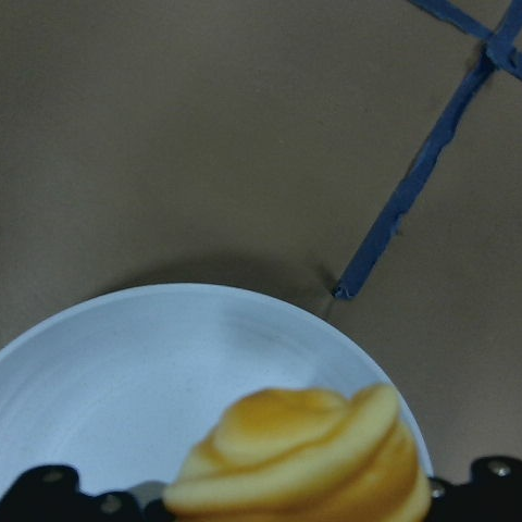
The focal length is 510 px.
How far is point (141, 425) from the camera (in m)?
0.209
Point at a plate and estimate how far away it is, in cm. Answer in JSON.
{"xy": [111, 386], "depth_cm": 20.5}
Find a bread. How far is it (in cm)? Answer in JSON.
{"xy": [319, 456], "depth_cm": 12.1}
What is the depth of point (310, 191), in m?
0.211
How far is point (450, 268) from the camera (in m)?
0.220
